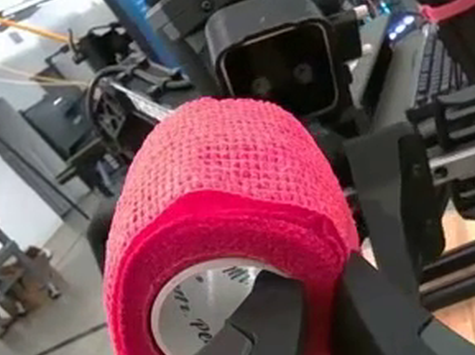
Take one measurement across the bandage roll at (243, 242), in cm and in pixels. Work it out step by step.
Real size ≈ 4.9 cm
Edges: (109, 234), (357, 250)
Size in pixels = √((357 − 109)² + (250 − 234)²) = 249 px
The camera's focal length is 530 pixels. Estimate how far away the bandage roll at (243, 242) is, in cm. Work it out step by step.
Distance = focal length × real size / size in pixels = 530 × 4.9 / 249 = 10.4 cm
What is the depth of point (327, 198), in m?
0.105
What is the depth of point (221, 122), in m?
0.117
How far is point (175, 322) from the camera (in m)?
0.103
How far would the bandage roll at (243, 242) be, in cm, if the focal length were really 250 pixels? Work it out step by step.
Distance = focal length × real size / size in pixels = 250 × 4.9 / 249 = 4.9 cm
